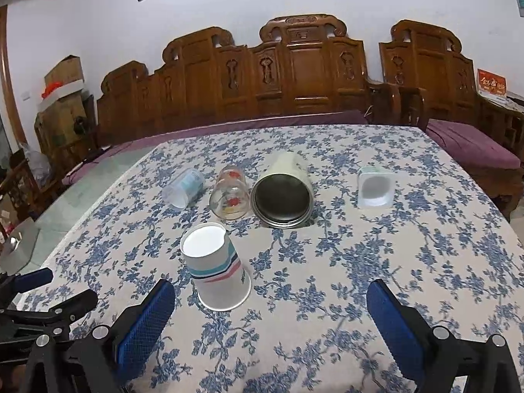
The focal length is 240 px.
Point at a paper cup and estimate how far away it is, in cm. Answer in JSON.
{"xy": [221, 280], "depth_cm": 23.9}
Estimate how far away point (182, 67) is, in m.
1.311
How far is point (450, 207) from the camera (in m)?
0.345
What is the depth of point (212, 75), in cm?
131.3
